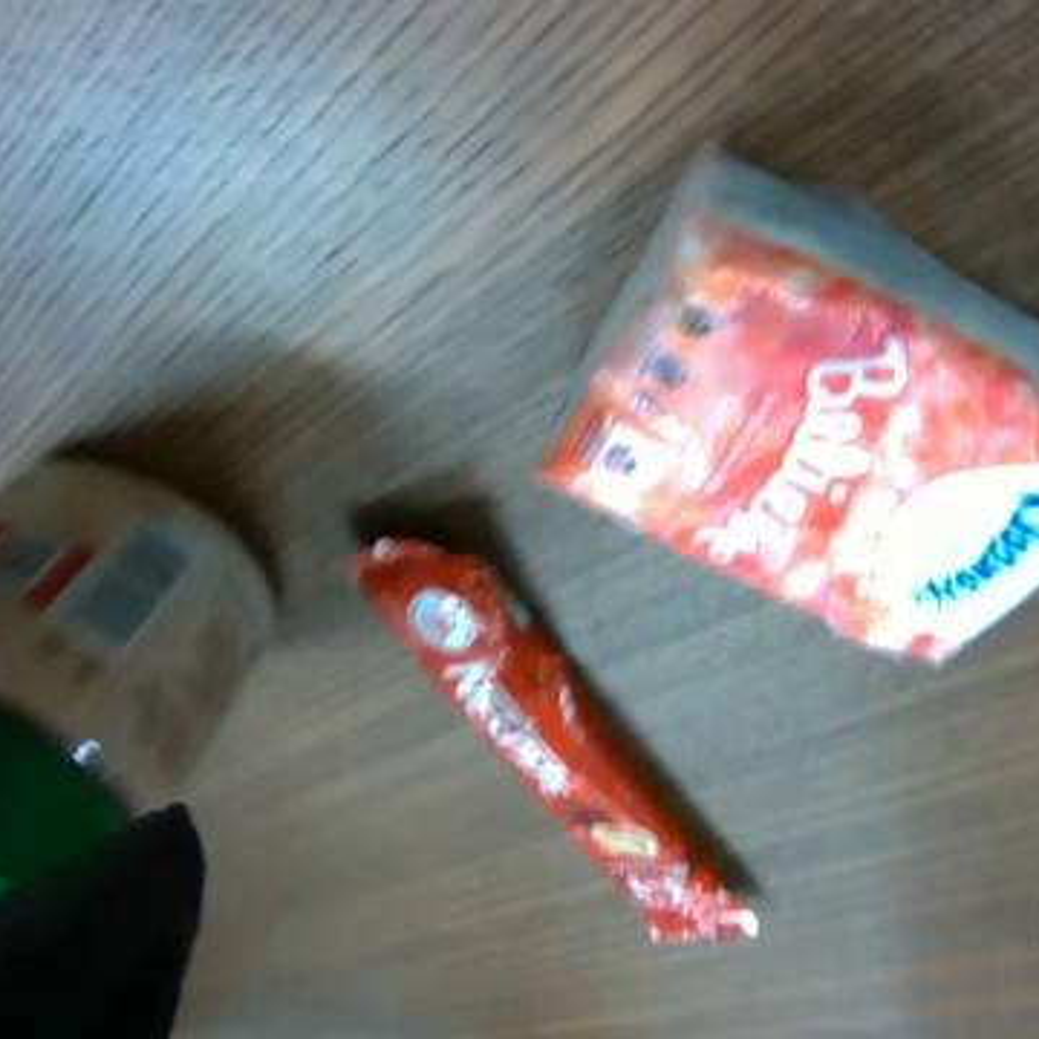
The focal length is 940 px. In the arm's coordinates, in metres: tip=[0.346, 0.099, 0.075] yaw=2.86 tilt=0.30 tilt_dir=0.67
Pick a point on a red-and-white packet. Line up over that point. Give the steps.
Red-and-white packet: at (497, 668)
Going straight down, the gripper lands at: (698, 510)
Gap right in the picture ~ -0.043 m
Gap up in the picture ~ -0.064 m
Picture right, in the arm's axes = (cos(yaw), sin(yaw)) = (cos(2.86), sin(2.86)) = (-0.961, 0.278)
Picture up, in the arm's axes = (-sin(yaw), cos(yaw)) = (-0.278, -0.961)
Move = gap right * picture right + gap up * picture up = -0.043 * (-0.961, 0.278) + (-0.064) * (-0.278, -0.961) = (0.059, 0.050) m
Target = tip + move = (0.346, 0.099) + (0.059, 0.050) = (0.405, 0.149) m
Distance to move = sqrt(0.059**2 + 0.050**2) = 0.077 m
Lined up to begin with (within 0.02 m)? 0.077 >= 0.02, so no
